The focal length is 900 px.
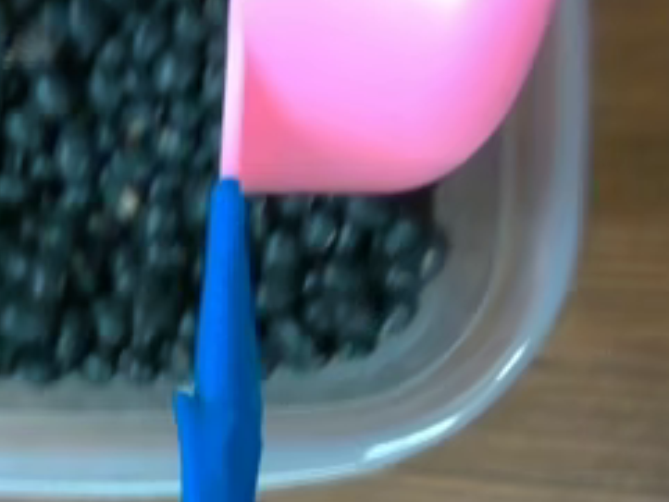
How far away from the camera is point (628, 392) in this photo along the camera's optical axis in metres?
0.221

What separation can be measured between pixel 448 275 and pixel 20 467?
0.276 ft

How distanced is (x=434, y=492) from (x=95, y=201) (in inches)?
4.09

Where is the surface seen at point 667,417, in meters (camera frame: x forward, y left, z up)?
(0.222, -0.078, -0.040)

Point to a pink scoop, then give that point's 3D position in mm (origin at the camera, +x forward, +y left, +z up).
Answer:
(403, 1), at (114, -8, 30)

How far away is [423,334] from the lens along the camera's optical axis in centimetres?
17.2

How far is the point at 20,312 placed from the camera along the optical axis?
16.4cm

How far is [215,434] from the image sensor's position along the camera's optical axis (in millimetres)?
88

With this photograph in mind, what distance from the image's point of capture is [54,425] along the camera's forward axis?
0.140m

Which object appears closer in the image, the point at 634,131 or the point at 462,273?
the point at 462,273

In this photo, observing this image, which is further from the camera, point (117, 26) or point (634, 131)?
point (634, 131)

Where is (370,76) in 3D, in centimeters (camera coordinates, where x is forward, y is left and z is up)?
(11.8, -0.4, 2.2)

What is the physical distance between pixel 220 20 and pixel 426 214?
0.186ft

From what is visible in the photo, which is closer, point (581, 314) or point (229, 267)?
point (229, 267)

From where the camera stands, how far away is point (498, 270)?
14.9 centimetres

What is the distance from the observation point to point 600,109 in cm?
22.4

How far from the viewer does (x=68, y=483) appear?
5.36 inches

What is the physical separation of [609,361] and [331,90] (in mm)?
130
